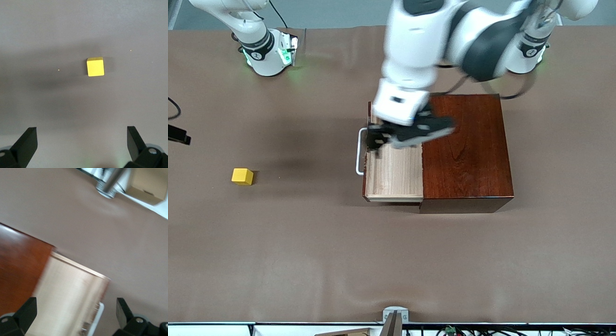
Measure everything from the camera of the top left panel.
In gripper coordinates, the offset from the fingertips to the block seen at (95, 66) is 2.3 centimetres to the right, 4.6 centimetres up and 30.8 centimetres forward.
